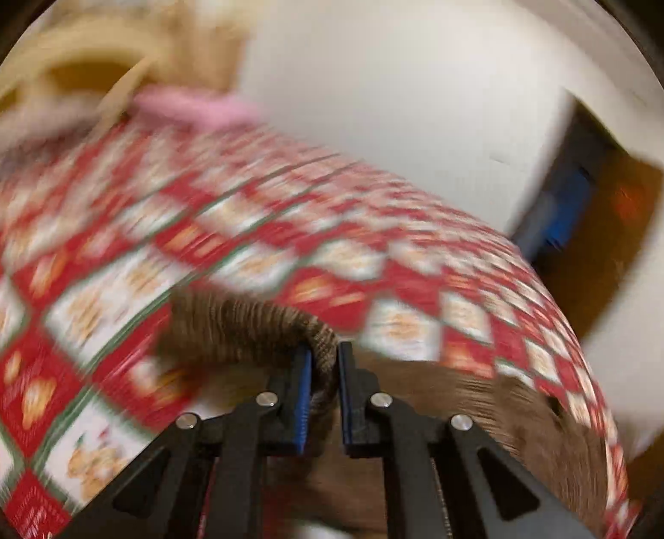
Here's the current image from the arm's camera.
how far away is the spot at pixel (x=235, y=225) from the camera in this shot
Round it.
Answer:
about 35cm
How far are the spot at pixel (x=235, y=225) and the spot at pixel (x=270, y=398) from each other? Round it.
Answer:
about 32cm
What is the distance between the camera and the spot at pixel (x=384, y=151)? Round it.
Answer:
about 172cm
Report the depth difference of the spot at pixel (x=458, y=186) with respect to the spot at pixel (x=270, y=398). Round it.
Answer:
about 165cm
Give the depth of the spot at pixel (x=248, y=266) relative to the camera. Round it.
Answer:
about 28cm
Need to know the nearer one: the spot at pixel (x=279, y=508) or the spot at pixel (x=229, y=496).
Answer:
the spot at pixel (x=229, y=496)
Could you tell me how far apart the spot at pixel (x=229, y=496) and the spot at pixel (x=279, y=508) really are? Round it.
Answer:
about 10cm
